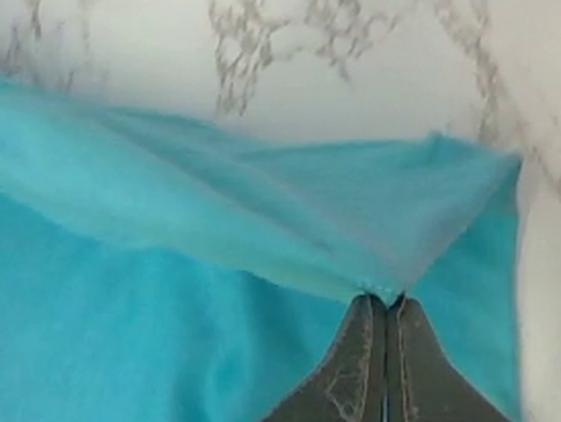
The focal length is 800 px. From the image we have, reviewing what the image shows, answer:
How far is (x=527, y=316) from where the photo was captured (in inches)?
12.02

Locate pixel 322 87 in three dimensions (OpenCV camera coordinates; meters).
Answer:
(0.018, -0.050, 0.324)

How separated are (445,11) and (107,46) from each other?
0.137m

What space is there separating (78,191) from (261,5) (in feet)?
0.354

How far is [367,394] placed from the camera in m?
0.097

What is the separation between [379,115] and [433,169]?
34 mm

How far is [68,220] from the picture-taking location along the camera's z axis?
30.4cm

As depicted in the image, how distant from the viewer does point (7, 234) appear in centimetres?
31.6

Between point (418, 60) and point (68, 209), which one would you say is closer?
point (68, 209)

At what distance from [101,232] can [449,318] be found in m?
0.131

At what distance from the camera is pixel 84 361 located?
304 millimetres

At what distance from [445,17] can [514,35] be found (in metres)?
0.030

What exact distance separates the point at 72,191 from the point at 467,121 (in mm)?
152

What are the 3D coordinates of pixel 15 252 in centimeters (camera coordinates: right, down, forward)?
(-9.7, 1.6, 31.5)

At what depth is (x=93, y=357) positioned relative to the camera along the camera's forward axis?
30.3cm

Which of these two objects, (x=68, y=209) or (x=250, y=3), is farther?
(x=250, y=3)

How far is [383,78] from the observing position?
0.323m

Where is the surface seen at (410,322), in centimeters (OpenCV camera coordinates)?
(2.1, 1.8, 12.8)

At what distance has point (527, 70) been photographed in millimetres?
320

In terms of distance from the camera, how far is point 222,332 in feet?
0.956
